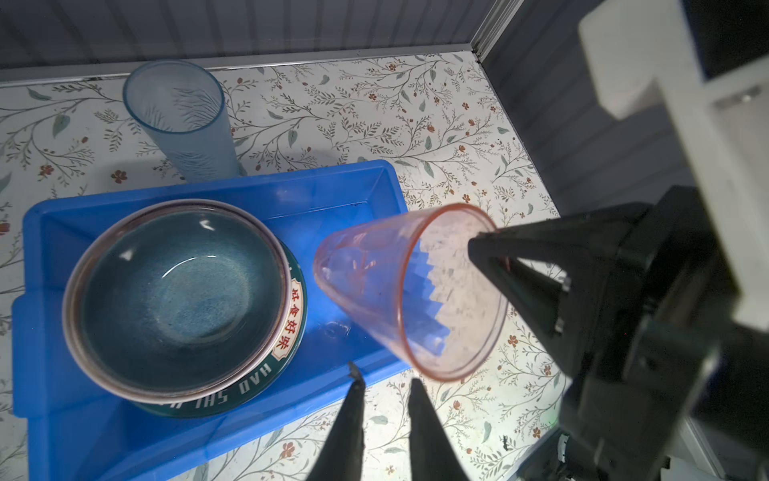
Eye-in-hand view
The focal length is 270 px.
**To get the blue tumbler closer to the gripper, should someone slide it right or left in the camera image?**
right

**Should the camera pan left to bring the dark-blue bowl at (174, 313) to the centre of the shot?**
yes

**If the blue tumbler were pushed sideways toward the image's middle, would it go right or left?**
right

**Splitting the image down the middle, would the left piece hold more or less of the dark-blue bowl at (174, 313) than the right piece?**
more

